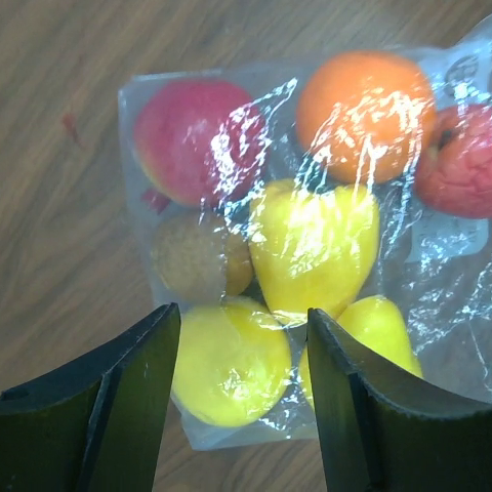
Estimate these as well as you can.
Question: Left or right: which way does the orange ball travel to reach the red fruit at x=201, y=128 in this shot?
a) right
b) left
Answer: b)

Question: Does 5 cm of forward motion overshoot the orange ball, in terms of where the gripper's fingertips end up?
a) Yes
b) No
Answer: b)

